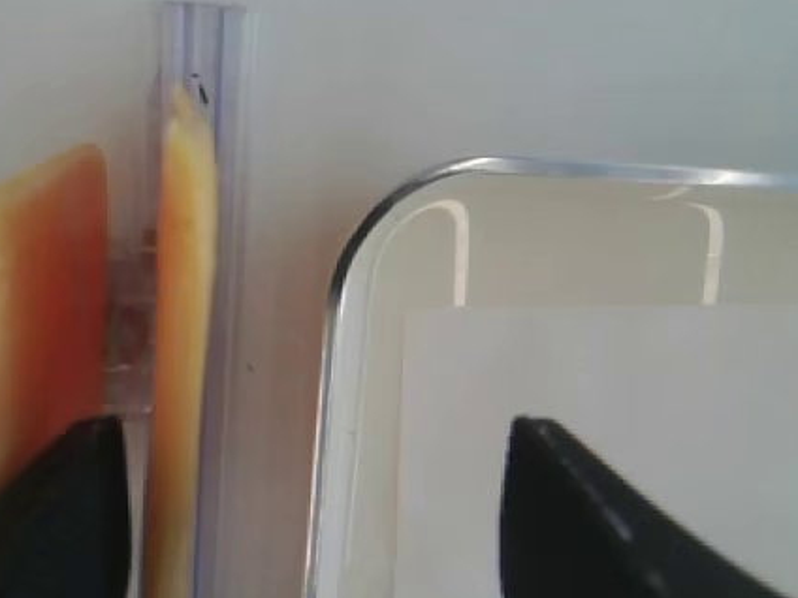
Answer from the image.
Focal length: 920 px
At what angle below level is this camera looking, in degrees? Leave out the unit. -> 69
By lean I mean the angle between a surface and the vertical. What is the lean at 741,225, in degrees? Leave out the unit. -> 90
